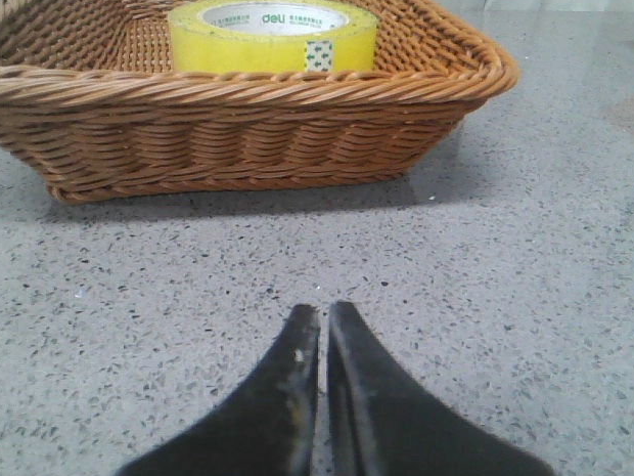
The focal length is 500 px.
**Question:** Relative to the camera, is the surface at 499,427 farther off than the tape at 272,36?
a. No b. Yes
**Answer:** a. No

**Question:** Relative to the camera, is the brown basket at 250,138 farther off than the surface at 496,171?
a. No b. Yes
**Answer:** a. No

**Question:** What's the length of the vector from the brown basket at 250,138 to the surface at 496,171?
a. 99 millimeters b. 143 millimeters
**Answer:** b. 143 millimeters

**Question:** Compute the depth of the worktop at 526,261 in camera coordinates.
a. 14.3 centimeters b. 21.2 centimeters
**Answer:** b. 21.2 centimeters

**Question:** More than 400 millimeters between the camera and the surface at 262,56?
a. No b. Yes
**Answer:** a. No

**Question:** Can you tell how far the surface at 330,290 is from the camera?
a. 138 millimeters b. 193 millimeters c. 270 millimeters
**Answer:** b. 193 millimeters

